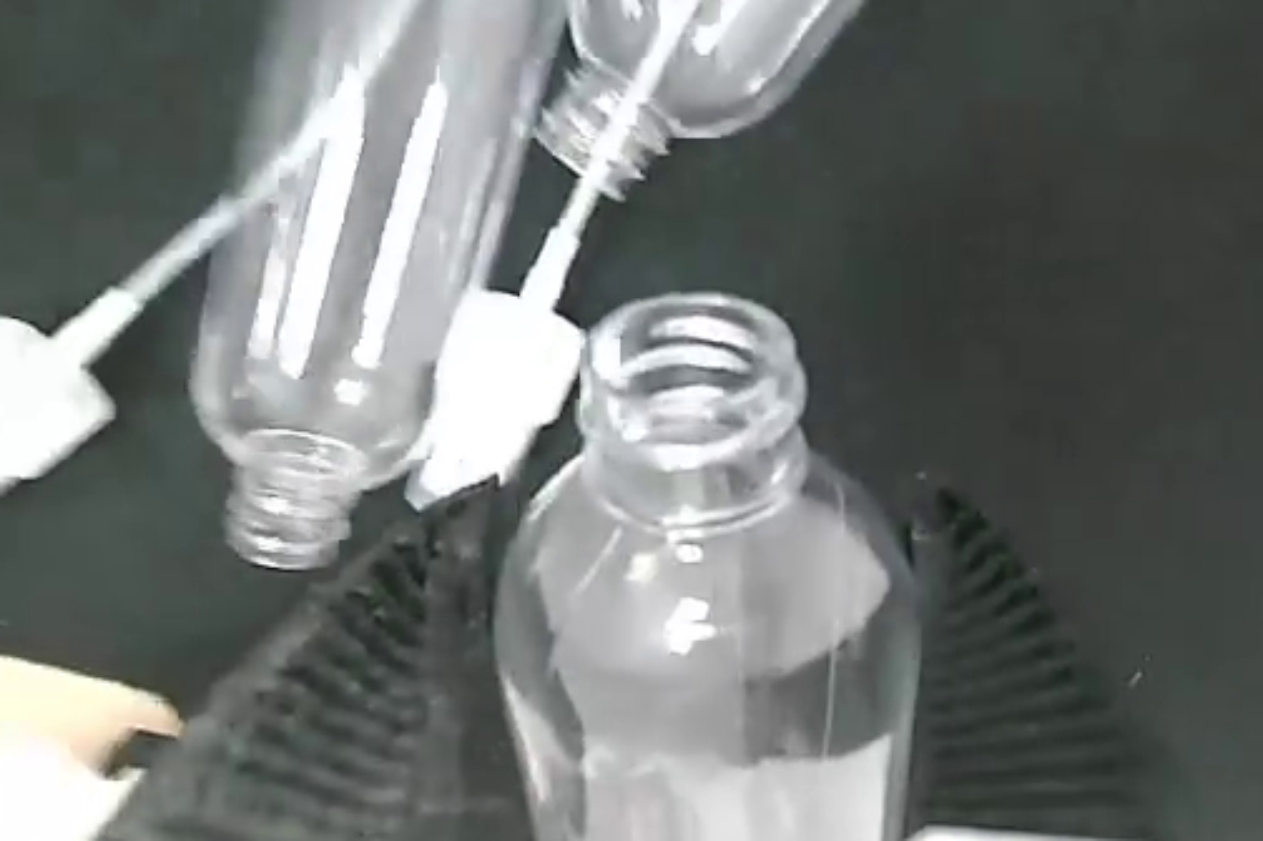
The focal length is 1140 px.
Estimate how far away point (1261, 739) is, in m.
0.284
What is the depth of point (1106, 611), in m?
0.263
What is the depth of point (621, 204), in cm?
21.8
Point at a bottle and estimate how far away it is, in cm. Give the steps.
Location: (415, 26)
Opposite edges: (237, 201), (489, 257)
Apparent span = √((489 − 237)² + (257 − 201)²) = 258 px
True span ≈ 4.5 cm
Distance = focal length × true span / apparent span = 1140 × 4.5 / 258 = 19.9 cm
